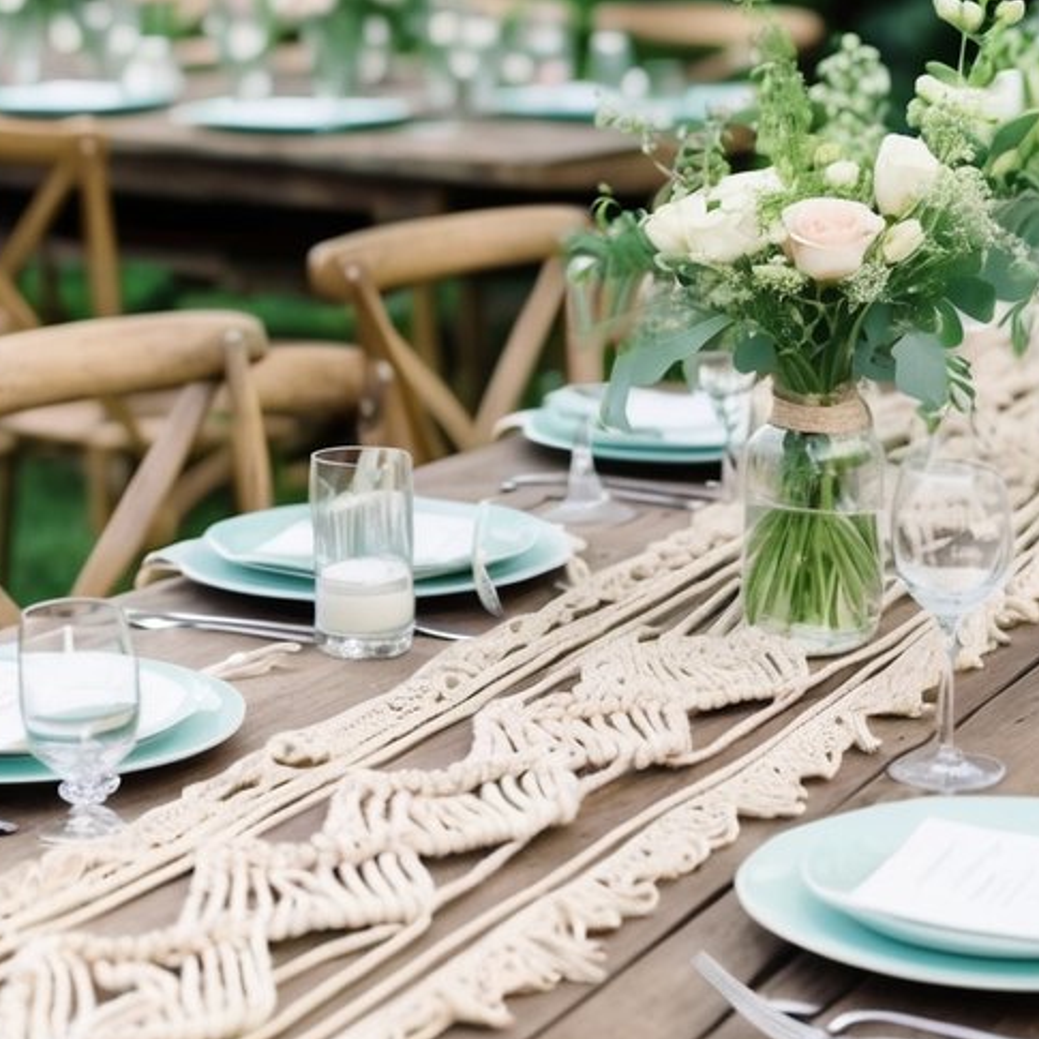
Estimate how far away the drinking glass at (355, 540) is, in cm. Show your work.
Edge pixels: (359, 447), (367, 660)
Real size ≈ 16.1 cm
Size in pixels = √((367 − 359)² + (660 − 447)²) = 213 px
Focal length ≈ 2860 px
Distance from the camera = focal length × real size ÷ size in pixels = 2860 × 16.1 ÷ 213 = 216.2 cm
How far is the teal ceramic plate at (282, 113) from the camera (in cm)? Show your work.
Edge pixels: (178, 115), (418, 115)
Real size ≈ 41.1 cm
Size in pixels = 418 − 178 = 240 px
Distance from the camera = focal length × real size ÷ size in pixels = 2860 × 41.1 ÷ 240 = 489.8 cm
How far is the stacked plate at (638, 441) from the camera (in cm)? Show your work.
Edge pixels: (516, 421), (723, 428)
Real size ≈ 20.3 cm
Size in pixels = √((723 − 516)² + (428 − 421)²) = 207 px
Distance from the camera = focal length × real size ÷ size in pixels = 2860 × 20.3 ÷ 207 = 280.5 cm
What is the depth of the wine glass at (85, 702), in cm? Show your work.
Edge pixels: (77, 596), (77, 836)
Real size ≈ 14.6 cm
Size in pixels = 836 − 596 = 240 px
Distance from the camera = focal length × real size ÷ size in pixels = 2860 × 14.6 ÷ 240 = 174.0 cm
